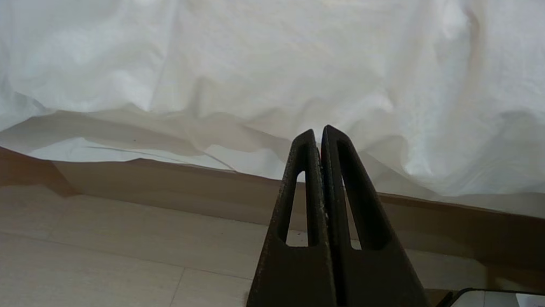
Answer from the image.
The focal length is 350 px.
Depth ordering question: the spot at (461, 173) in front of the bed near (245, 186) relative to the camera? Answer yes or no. Yes
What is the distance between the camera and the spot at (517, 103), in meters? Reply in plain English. Relative to the camera, the spot at (517, 103) sits at a depth of 0.288 meters.
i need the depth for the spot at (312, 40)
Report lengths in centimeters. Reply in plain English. The estimated depth of the spot at (312, 40) from the camera is 32.3 centimeters.
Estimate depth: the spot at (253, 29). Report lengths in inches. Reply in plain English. The camera sees the spot at (253, 29) at a depth of 12.9 inches.
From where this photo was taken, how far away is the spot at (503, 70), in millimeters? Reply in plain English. From the viewpoint of this photo, the spot at (503, 70) is 291 millimeters away.
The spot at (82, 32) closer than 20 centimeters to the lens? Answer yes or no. No
